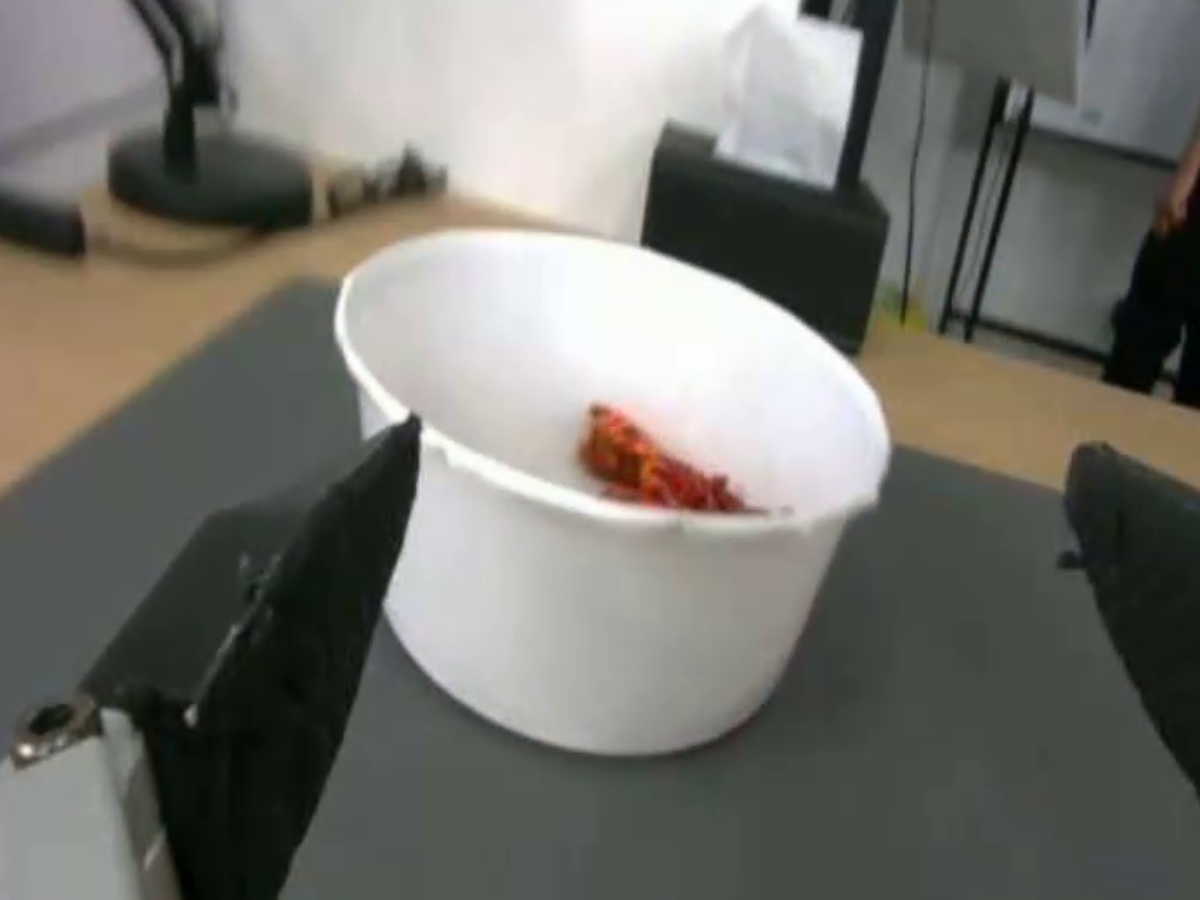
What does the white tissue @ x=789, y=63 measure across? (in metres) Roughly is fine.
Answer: I'd put it at 0.10 metres.
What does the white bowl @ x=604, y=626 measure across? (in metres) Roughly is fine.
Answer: I'd put it at 0.19 metres.
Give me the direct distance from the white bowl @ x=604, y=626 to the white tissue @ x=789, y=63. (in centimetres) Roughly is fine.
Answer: About 52 centimetres apart.
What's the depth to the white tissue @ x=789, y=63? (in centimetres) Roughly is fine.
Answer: Close to 70 centimetres.
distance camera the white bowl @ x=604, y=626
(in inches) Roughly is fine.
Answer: 12 inches, roughly.
